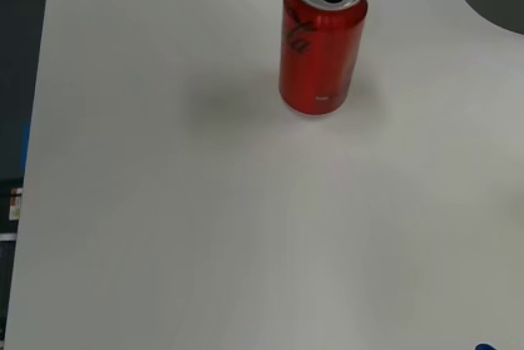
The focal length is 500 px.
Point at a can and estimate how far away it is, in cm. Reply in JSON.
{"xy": [325, 14], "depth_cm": 35.4}
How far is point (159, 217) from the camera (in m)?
0.401
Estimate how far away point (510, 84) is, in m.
0.504
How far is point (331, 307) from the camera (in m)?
0.383
